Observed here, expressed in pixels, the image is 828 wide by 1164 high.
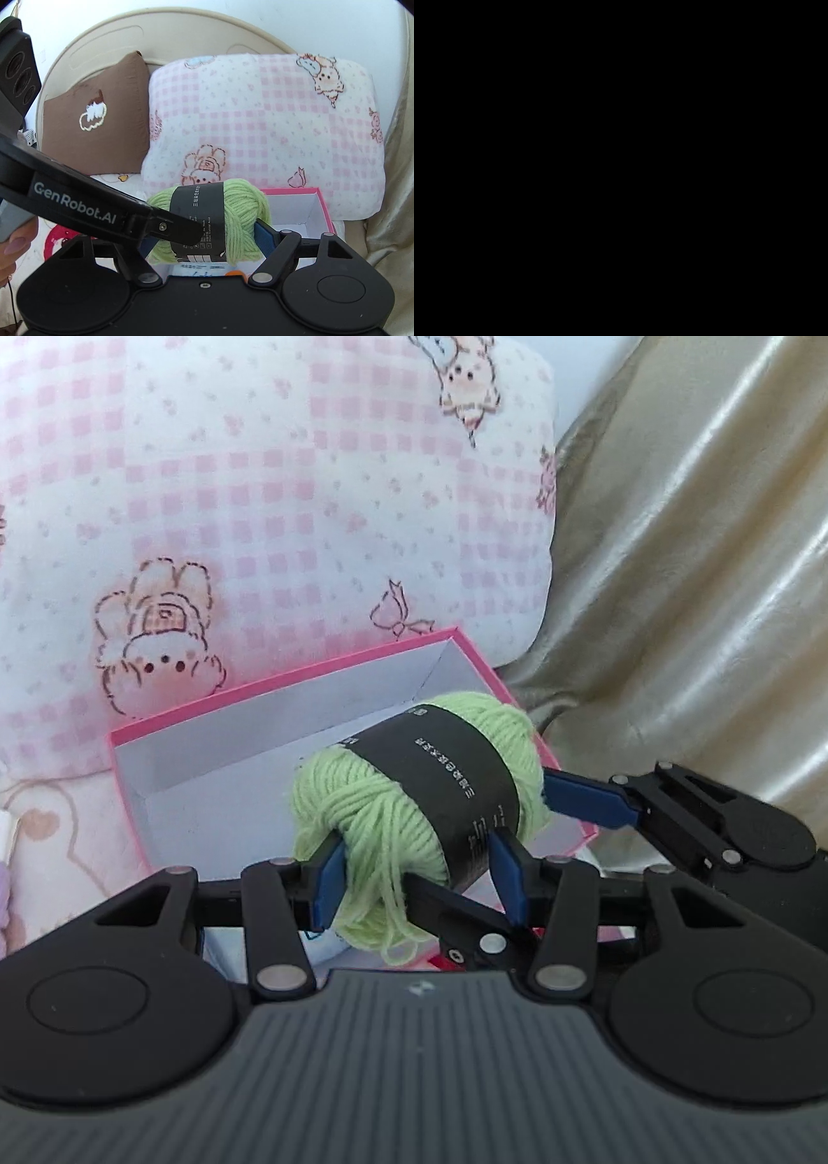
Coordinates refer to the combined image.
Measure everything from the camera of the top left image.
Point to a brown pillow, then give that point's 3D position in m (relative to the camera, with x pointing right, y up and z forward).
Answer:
(97, 118), at (-0.325, 0.183, 0.505)

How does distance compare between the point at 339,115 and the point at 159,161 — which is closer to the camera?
the point at 339,115

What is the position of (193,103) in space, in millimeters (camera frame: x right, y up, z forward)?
(-26, 172, 418)

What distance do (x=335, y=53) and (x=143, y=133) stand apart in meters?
0.592

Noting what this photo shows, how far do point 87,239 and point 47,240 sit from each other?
0.561 metres

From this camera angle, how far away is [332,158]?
13.24 inches

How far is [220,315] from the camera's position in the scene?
0.041 metres

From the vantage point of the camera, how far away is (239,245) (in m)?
0.127

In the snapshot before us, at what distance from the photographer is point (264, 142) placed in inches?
15.02

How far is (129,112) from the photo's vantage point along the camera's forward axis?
48.1 centimetres

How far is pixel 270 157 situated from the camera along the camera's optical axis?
0.381 m

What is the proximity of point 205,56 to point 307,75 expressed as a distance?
0.820 feet

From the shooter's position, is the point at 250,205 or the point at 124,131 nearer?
the point at 250,205

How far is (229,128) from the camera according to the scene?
15.81 inches

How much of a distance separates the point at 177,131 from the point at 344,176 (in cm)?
38.5

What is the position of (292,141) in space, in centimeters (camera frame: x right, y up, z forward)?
(18.1, 7.6, 36.1)

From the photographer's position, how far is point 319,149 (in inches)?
13.55

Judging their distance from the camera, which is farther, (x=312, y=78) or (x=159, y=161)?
(x=159, y=161)
